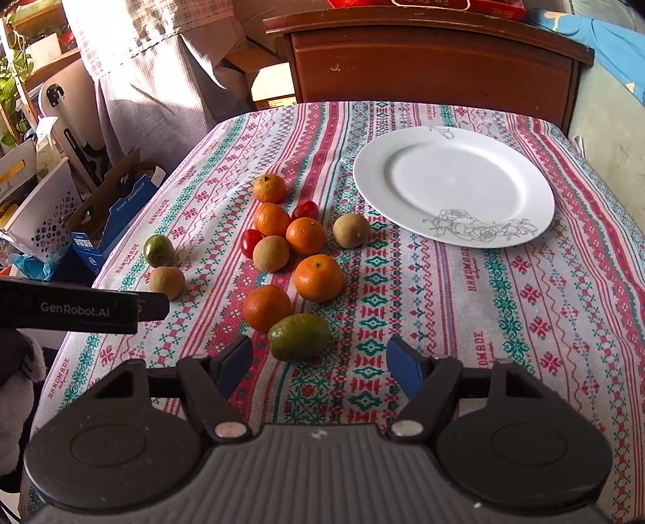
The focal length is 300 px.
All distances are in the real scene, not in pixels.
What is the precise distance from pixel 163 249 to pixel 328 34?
14.33 inches

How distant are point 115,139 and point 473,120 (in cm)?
72.0

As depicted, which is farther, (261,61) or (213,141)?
(261,61)

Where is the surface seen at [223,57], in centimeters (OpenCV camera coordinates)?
(-19.6, -44.0, 48.1)

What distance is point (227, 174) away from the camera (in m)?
0.337

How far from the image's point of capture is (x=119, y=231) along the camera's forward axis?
468 mm

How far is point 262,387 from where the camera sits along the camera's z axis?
6.50 inches

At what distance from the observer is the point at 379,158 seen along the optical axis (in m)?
0.292

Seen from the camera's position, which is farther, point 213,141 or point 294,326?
point 213,141

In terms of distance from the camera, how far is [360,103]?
38.1cm

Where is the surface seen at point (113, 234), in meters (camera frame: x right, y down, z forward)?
(-0.377, -0.067, 0.457)

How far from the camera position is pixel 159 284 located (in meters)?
0.209

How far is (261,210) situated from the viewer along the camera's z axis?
233 millimetres

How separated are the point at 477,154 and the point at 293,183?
21.1 centimetres

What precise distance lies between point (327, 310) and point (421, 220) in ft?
0.339

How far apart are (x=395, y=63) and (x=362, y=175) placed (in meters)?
0.229

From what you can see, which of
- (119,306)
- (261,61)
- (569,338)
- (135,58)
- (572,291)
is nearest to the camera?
(119,306)

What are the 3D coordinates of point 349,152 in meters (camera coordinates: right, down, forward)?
(0.035, -0.134, 0.323)

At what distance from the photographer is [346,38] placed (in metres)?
0.330

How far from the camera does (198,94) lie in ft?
1.596

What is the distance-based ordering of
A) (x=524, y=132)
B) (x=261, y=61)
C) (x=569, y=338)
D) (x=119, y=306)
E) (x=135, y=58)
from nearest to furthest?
(x=119, y=306), (x=569, y=338), (x=524, y=132), (x=135, y=58), (x=261, y=61)

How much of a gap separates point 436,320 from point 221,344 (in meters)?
0.141

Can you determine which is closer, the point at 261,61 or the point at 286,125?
the point at 286,125
